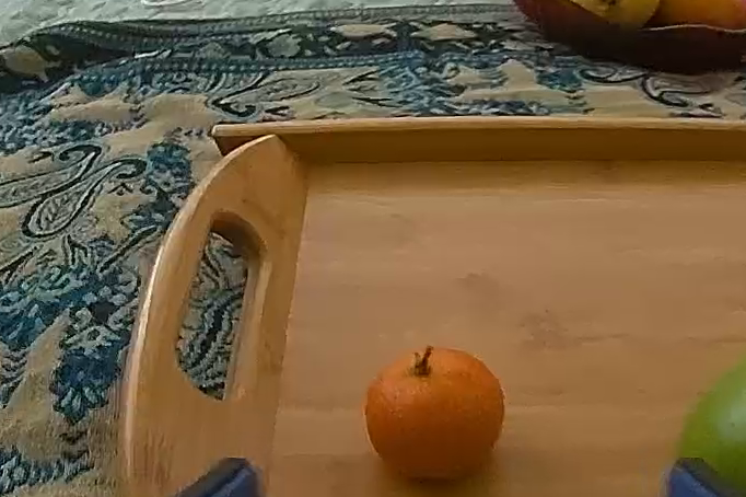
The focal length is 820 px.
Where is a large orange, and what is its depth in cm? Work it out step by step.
Position in the image: (432, 409)
Edge pixels: (364, 413), (503, 413)
Apparent size = 503 - 364 = 139 px
True size ≈ 3.4 cm
Depth = focal length * true size / apparent size = 820 * 3.4 / 139 = 20.1 cm
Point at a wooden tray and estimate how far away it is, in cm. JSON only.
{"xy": [609, 261], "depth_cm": 29.1}
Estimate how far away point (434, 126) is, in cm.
34.1
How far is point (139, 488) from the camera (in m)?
0.168
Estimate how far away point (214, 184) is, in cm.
27.2
